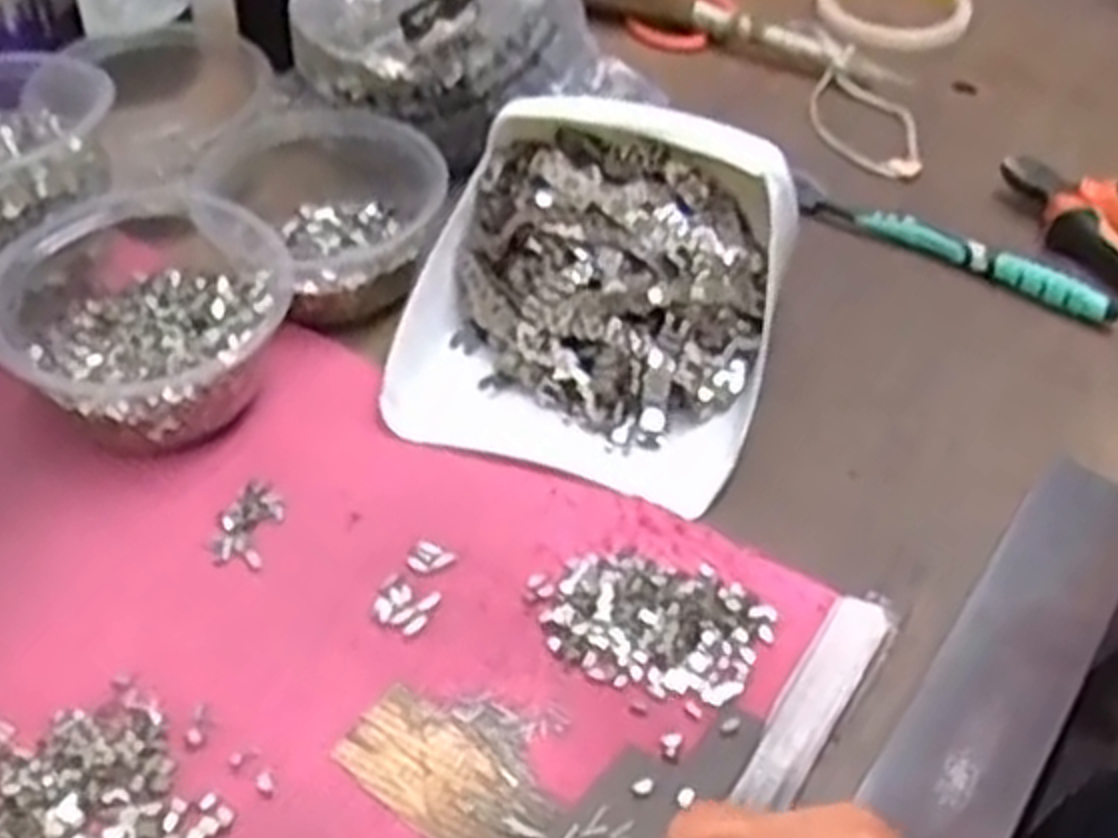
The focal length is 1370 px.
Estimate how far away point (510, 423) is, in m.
0.552
